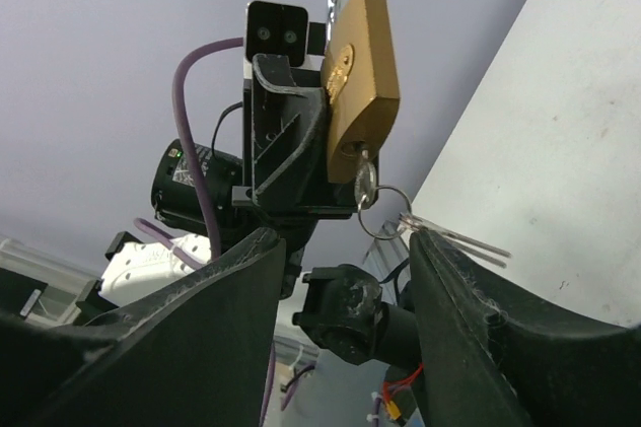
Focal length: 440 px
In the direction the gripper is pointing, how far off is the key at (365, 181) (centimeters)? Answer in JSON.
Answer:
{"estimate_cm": 2.7}
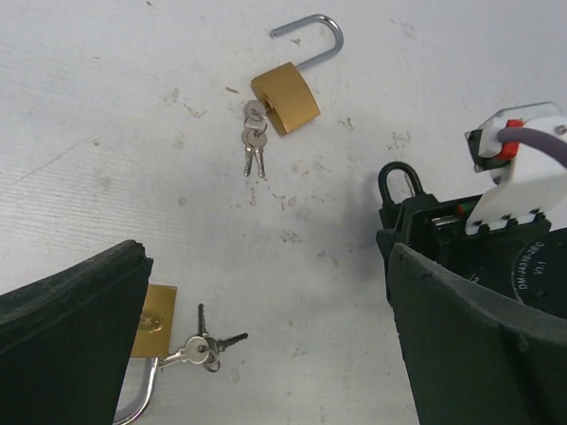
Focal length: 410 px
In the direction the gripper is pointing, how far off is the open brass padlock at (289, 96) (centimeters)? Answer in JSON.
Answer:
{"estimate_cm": 22.6}
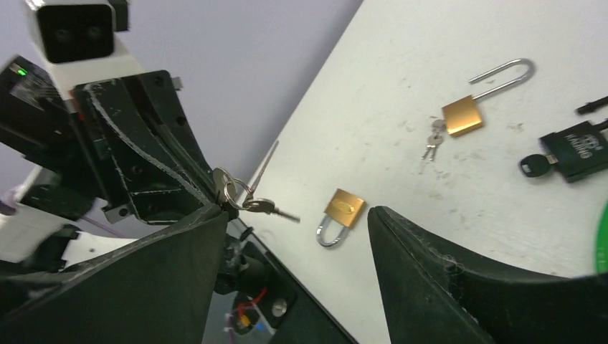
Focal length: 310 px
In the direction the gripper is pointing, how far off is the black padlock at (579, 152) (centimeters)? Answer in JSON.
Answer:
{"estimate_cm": 13.8}
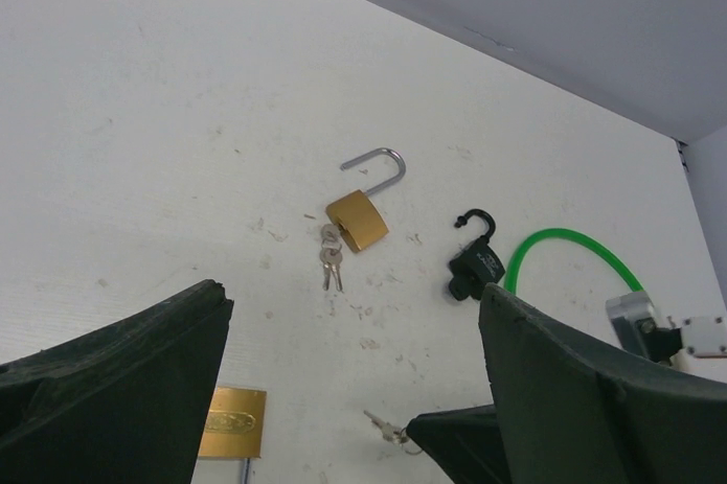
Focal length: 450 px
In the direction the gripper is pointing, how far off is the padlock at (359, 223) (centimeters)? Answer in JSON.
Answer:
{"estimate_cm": 22.6}
